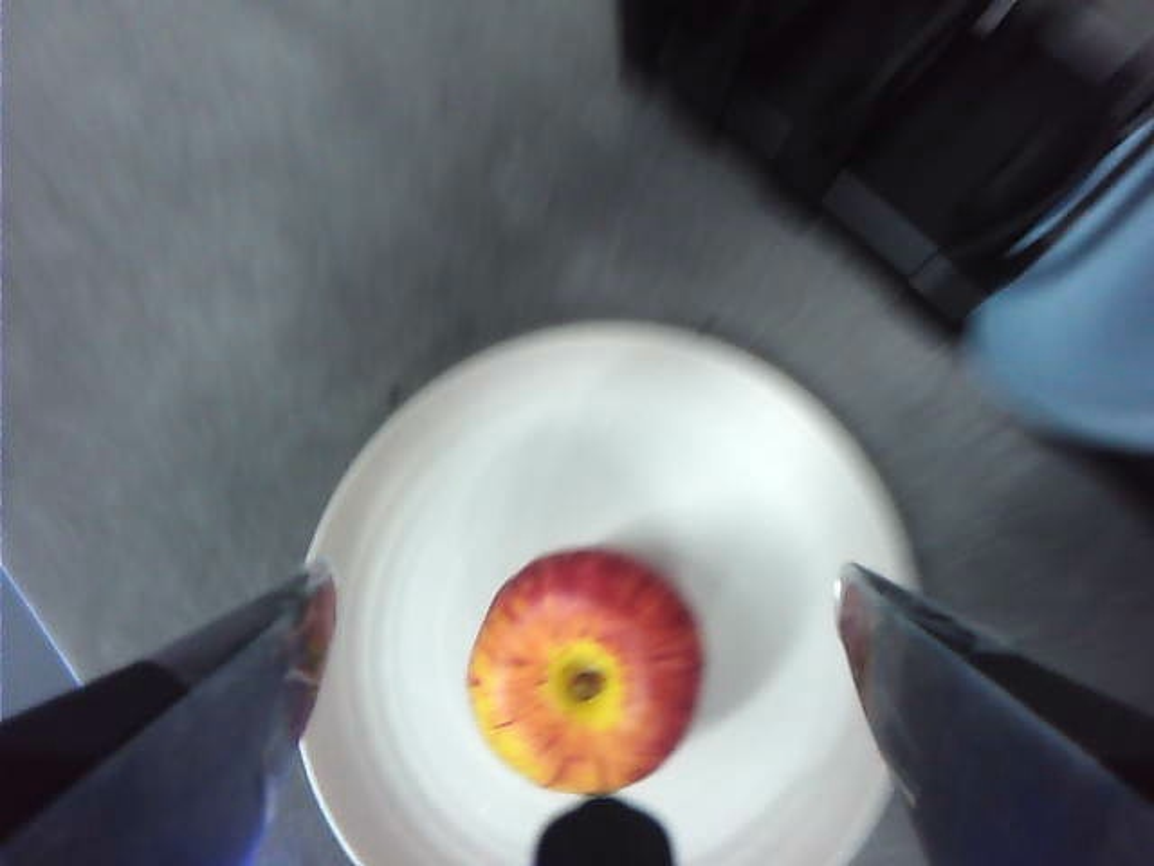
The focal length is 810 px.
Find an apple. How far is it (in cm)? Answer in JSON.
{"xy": [586, 650], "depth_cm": 21.4}
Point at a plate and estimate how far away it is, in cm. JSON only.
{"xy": [655, 442], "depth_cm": 29.1}
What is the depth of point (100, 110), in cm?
35.7
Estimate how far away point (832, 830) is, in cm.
24.5
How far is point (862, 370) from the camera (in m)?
0.301
